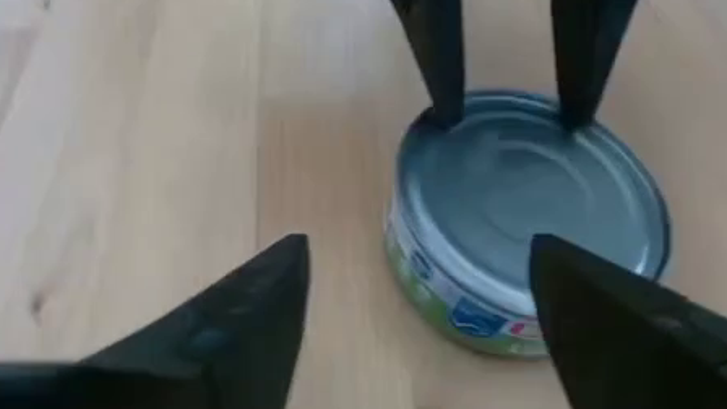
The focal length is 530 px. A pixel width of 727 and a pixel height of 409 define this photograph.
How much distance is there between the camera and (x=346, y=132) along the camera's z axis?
0.209 m

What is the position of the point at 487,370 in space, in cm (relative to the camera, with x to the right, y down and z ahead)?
(3.8, 5.1, 16.4)

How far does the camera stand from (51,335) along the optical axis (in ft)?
0.508

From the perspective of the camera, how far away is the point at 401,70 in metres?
0.231

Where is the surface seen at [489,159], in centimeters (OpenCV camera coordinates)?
(4.1, -1.5, 17.0)

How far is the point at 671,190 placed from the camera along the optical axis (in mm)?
211

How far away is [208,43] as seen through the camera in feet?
0.745

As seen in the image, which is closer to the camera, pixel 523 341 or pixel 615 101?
pixel 523 341

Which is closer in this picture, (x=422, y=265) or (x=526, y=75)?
(x=422, y=265)

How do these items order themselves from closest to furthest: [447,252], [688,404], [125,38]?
[688,404], [447,252], [125,38]

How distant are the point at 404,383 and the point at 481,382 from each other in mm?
24

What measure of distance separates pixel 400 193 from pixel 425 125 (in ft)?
0.094

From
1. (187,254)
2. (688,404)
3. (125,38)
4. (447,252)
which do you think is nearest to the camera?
(688,404)

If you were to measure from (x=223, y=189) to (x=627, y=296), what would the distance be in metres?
0.143

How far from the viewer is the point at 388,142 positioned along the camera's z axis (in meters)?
0.209

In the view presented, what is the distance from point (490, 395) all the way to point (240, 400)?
110 mm

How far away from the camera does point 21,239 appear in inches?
6.68

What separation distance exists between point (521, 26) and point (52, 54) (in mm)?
213

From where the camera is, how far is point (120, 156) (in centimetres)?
19.0

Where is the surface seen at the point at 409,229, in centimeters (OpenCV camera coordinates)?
(1.4, 0.7, 15.7)

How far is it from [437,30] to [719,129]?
0.509 ft

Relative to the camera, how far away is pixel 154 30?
22.8cm

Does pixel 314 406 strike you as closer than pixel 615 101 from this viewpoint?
Yes
